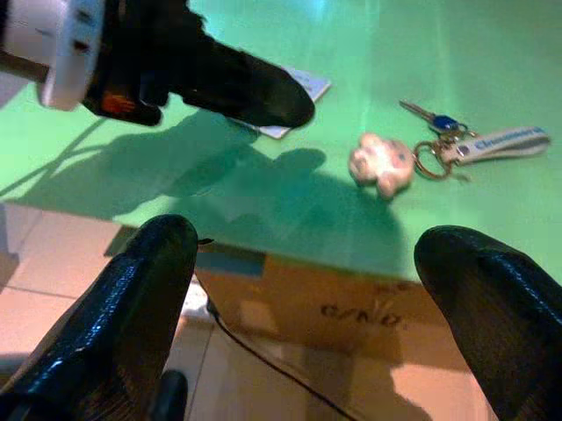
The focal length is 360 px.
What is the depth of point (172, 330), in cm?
8.3
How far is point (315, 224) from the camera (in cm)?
20.4
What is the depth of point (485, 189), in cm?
21.3
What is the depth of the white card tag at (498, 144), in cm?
24.1
